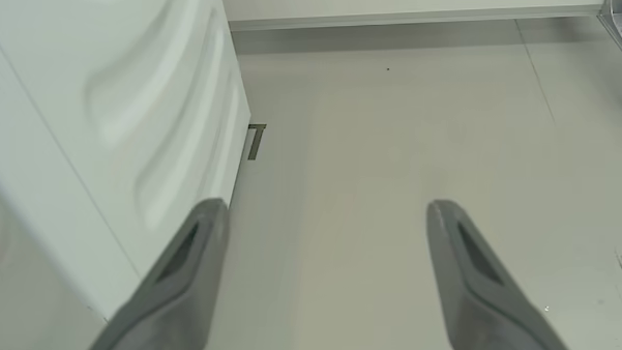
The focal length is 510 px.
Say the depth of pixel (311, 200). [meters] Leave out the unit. 0.707
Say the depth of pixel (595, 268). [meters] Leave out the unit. 0.588
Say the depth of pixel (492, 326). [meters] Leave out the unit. 0.079
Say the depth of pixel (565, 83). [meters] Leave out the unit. 0.848
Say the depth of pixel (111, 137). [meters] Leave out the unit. 0.379
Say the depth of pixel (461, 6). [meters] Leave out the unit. 0.872
